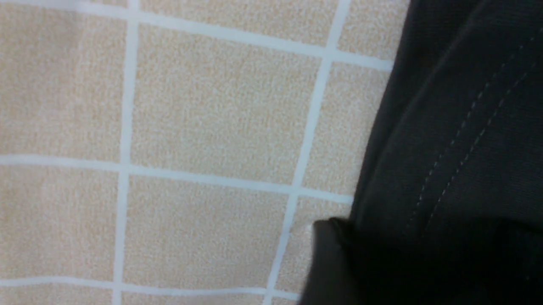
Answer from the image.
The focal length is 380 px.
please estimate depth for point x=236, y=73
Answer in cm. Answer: 8.4 centimeters
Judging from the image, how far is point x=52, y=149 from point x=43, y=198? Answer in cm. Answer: 1.4 centimeters
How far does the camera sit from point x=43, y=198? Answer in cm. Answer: 9.6 centimeters
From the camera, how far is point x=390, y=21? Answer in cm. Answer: 8.1 centimeters
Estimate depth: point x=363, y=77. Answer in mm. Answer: 86 millimeters
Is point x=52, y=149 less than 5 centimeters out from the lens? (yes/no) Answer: No
